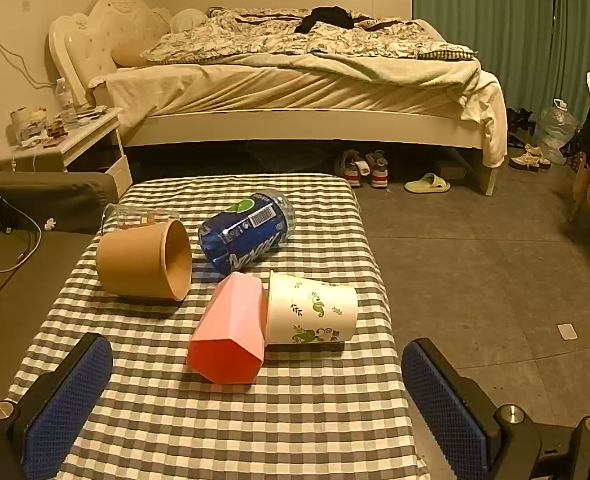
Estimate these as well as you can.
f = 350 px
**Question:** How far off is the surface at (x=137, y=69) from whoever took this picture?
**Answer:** 1365mm

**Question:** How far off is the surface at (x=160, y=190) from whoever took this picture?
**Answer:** 573mm

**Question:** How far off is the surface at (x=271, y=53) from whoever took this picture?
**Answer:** 1350mm

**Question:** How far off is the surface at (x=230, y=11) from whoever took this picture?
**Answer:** 1813mm

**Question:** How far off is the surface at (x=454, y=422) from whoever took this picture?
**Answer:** 75mm

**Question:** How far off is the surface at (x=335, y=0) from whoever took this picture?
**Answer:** 2289mm

